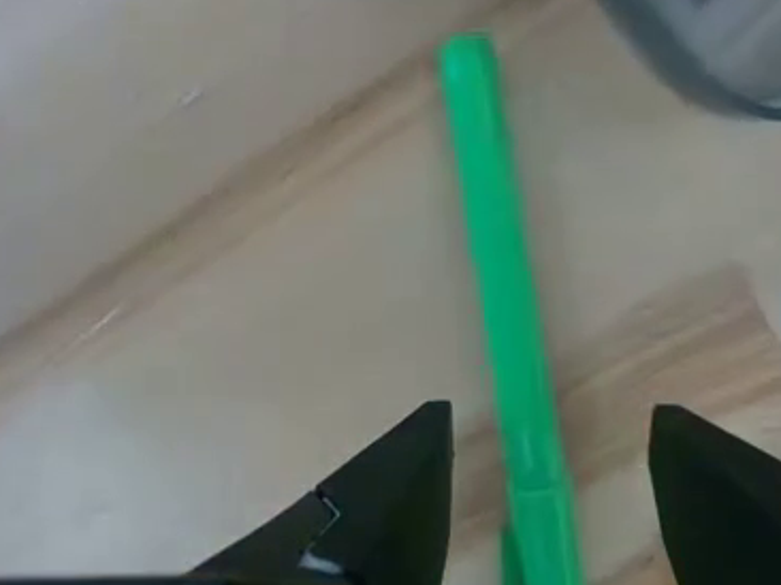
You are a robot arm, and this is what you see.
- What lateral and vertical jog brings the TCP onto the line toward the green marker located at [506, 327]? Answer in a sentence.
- Slide 0.3 inches left and 0.5 inches up.
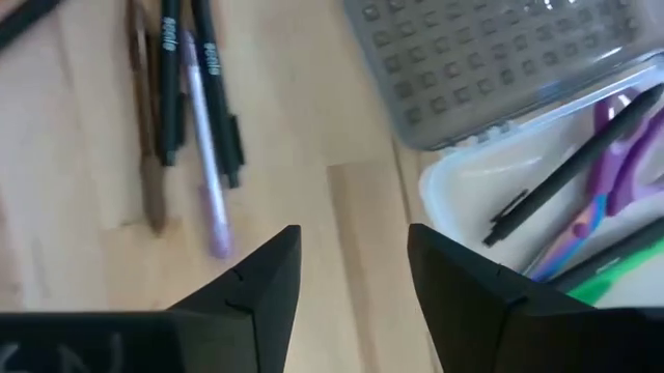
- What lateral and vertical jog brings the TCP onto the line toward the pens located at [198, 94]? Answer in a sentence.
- Slide 3.4 inches left and 1.5 inches up.
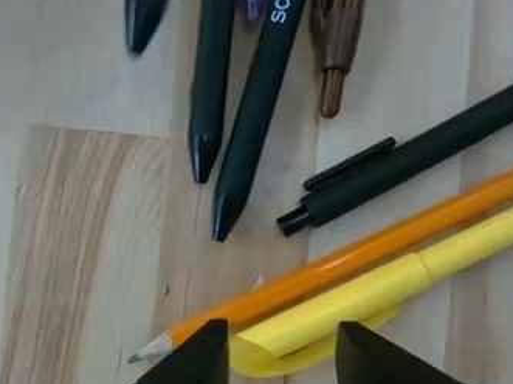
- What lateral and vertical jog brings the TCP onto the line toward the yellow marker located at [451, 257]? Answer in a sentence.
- Slide 2.0 inches right and 0.2 inches up.
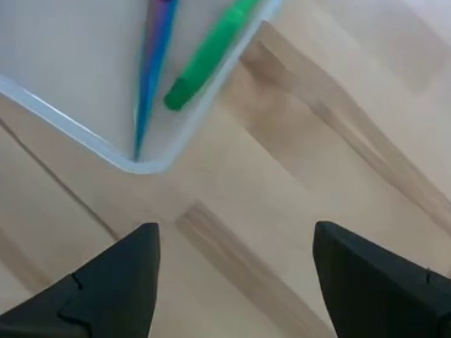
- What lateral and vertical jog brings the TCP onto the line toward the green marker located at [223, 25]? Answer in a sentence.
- Slide 0.2 inches left and 2.3 inches up.
